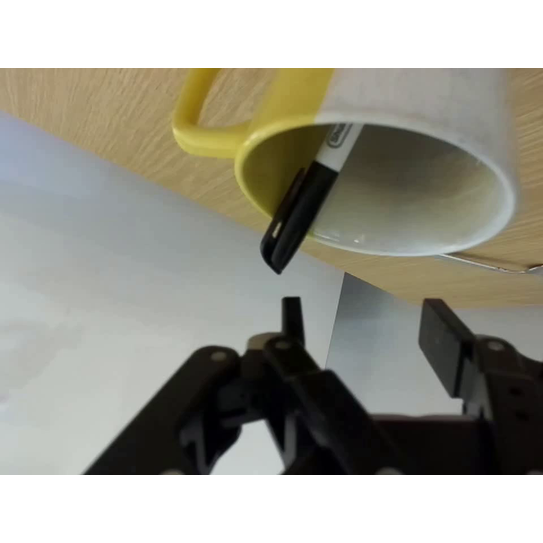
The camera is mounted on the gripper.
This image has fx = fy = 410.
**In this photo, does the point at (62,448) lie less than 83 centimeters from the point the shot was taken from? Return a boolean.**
true

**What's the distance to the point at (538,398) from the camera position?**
~9.1 centimeters

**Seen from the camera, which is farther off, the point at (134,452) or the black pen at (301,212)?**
the black pen at (301,212)

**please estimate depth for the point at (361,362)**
~78.6 centimeters

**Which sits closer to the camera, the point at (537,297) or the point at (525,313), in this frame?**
the point at (537,297)

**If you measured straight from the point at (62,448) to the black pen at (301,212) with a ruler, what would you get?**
~57.4 centimeters

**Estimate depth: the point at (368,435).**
~7.8 centimeters

